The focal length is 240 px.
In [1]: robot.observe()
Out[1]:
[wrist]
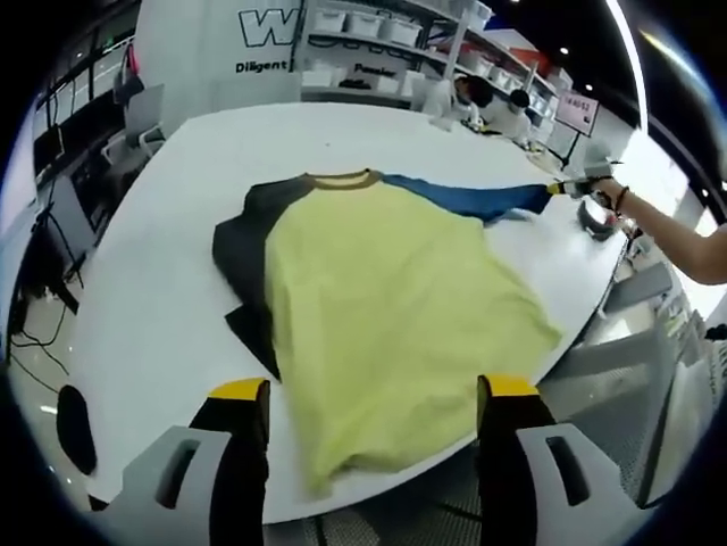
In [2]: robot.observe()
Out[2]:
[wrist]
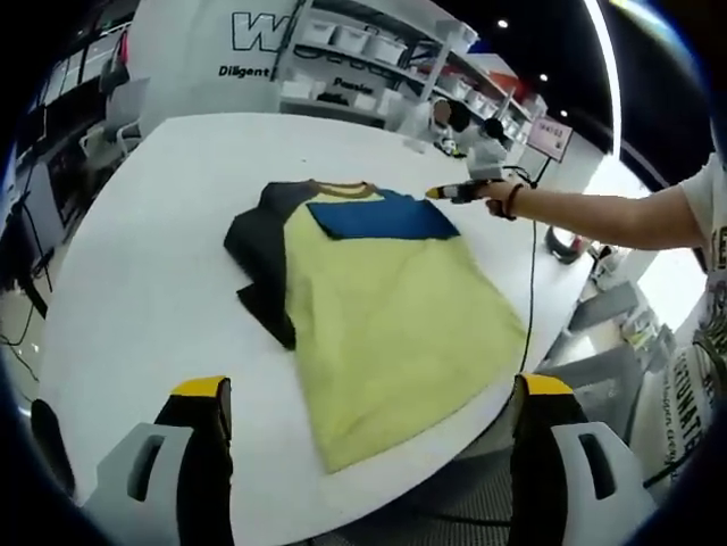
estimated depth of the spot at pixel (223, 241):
264 millimetres
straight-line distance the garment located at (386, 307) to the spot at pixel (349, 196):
242 millimetres
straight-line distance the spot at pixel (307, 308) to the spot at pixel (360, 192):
289 millimetres
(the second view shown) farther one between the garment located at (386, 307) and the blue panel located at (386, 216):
The blue panel
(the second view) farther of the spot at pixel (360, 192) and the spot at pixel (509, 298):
The spot at pixel (360, 192)
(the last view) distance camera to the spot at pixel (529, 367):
282 millimetres
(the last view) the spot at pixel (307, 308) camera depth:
237 millimetres
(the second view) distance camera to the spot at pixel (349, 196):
425 millimetres
